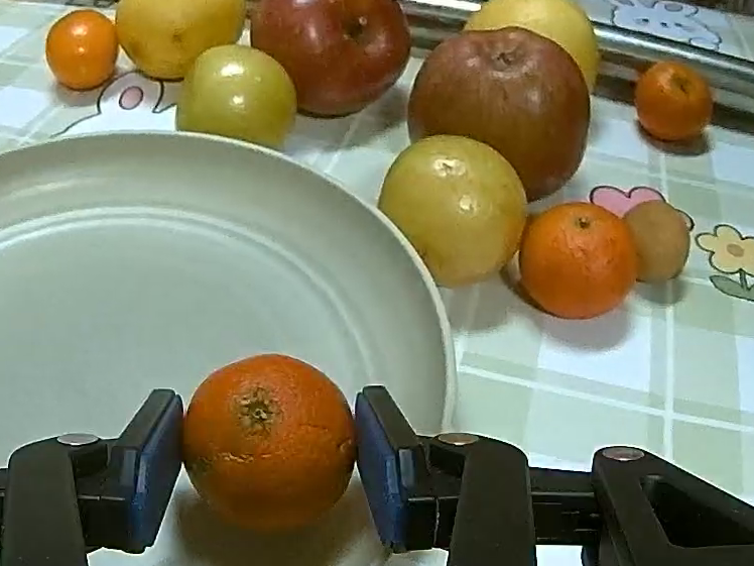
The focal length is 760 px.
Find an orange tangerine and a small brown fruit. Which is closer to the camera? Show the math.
Orange tangerine: pixel (271, 453), depth ≈ 12.1 cm
Small brown fruit: pixel (657, 238), depth ≈ 22.5 cm
Comparison: 12.1 < 22.5
Answer: orange tangerine
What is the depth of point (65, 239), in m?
0.245
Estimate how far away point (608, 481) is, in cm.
8.2
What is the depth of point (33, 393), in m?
0.203
